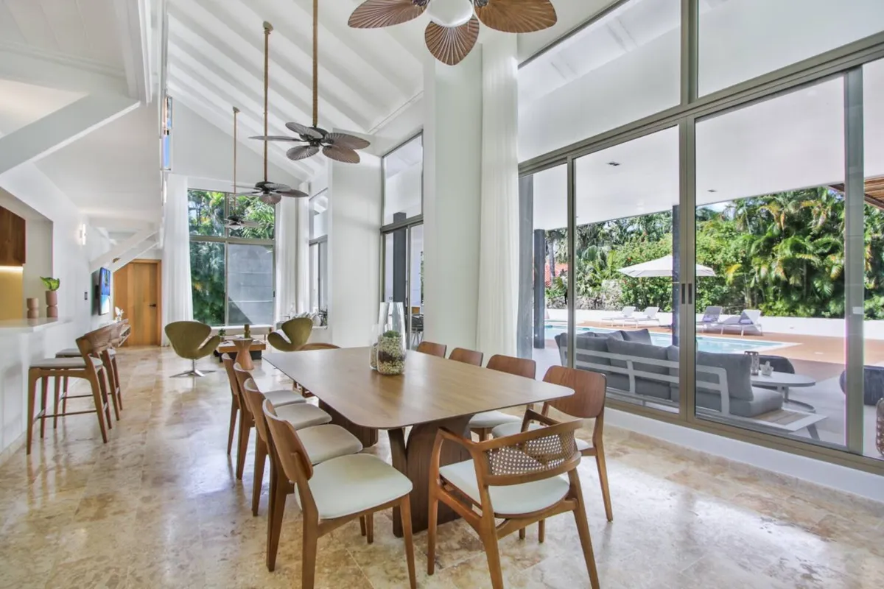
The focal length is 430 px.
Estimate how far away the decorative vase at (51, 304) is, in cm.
432.0
